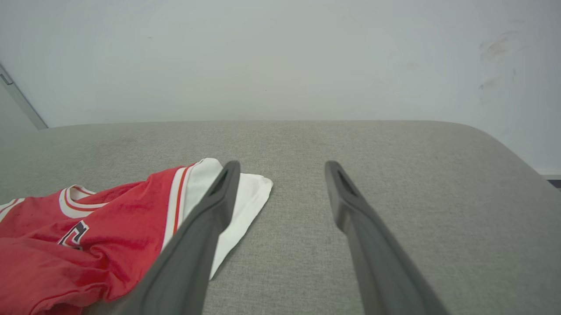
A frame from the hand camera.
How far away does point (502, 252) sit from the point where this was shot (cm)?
Around 19.9 centimetres.

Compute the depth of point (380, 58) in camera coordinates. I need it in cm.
Maybe 50.6 centimetres.

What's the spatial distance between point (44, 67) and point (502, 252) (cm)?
That's roughly 107.3 centimetres.

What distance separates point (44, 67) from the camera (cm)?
Close to 59.9 centimetres.

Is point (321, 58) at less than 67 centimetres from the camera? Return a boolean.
True

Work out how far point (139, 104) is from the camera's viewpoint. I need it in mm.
The camera is 644 millimetres from point (139, 104).

